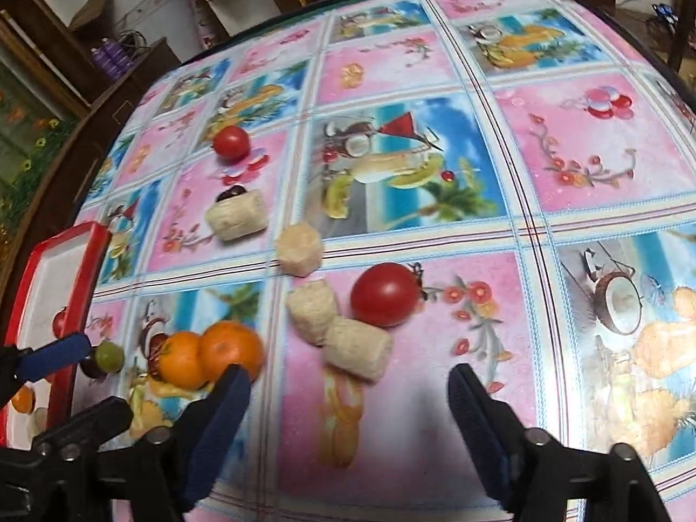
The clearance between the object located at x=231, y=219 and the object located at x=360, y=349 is 9cm.
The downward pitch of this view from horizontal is 56 degrees.
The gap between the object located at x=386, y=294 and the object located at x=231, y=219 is 9cm.
